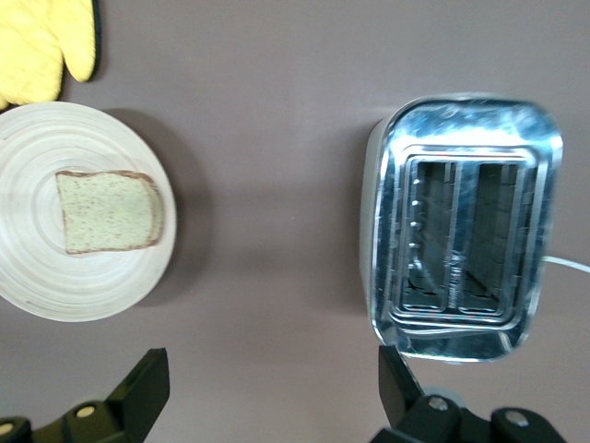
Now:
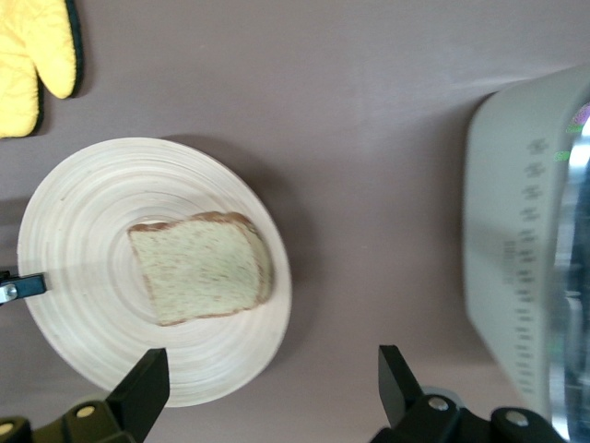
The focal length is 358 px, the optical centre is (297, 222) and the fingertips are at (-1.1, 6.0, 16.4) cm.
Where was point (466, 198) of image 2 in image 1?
[362, 187]
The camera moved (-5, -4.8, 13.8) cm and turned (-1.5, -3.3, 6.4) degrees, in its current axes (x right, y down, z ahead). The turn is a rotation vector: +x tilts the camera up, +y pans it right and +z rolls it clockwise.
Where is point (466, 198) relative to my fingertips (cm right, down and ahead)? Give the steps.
Same point in image 1: (362, 187)
Lens distortion: small
With the camera's turn undone = (362, 187) rotated by (1.5, 3.3, -6.4) degrees = (379, 169)
Disparity in x = 379 - 466 = -87 px
Pixels from centre = 379 - 297 = 82 px
Depth = (focal length · move right - pixels from centre · move ahead) / disparity = (358 · (-5) - 82 · 13.8) / (-87) = (-1790 - 1131.6) / (-87) = -2921.6 / (-87) = 33.6 cm
Right of the camera ≈ 16.1 cm
Down from the camera ≈ -2.3 cm
Offset = (right, down, depth) - fingertips = (16.1, -2.3, 33.6) - (-1.1, 6.0, 16.4) = (17.2, -8.3, 17.2) cm
Between the fingers? no
